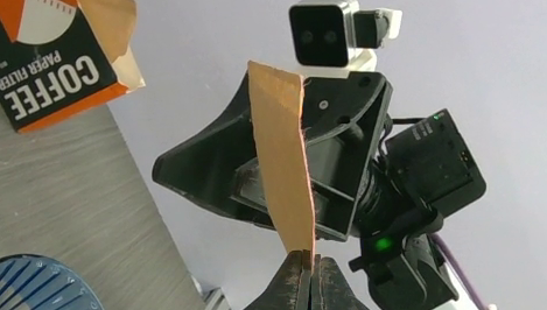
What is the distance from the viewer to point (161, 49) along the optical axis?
0.774 m

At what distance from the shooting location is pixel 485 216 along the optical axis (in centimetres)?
73.0

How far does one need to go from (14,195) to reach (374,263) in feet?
1.186

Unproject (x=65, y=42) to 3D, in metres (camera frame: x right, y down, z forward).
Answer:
(-0.202, -0.108, 0.523)

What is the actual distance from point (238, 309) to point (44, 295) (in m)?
0.616

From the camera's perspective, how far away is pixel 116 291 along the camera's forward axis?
1.948 feet

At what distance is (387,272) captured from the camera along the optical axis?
385mm

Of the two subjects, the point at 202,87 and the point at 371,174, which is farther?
the point at 202,87

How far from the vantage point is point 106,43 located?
52.6cm

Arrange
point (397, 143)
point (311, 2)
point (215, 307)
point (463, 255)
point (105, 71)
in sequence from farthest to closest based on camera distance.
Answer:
point (215, 307) > point (463, 255) > point (105, 71) > point (397, 143) > point (311, 2)

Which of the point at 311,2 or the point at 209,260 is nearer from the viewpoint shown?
the point at 311,2

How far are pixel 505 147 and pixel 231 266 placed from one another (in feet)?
1.521

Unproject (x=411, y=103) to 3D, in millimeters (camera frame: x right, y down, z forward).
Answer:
(199, -74, 724)

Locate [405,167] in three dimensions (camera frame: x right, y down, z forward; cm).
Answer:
(9.5, 0.9, 35.8)

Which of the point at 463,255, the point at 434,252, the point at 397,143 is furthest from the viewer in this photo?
the point at 463,255

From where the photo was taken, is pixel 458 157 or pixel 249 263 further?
pixel 249 263

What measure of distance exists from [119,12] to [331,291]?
485mm

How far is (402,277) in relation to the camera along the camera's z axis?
1.259 ft

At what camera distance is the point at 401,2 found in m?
0.704

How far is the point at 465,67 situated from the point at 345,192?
19.65 inches

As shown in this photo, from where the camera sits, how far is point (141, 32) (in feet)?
2.539

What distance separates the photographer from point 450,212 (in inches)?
14.55

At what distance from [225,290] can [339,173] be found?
0.604 m
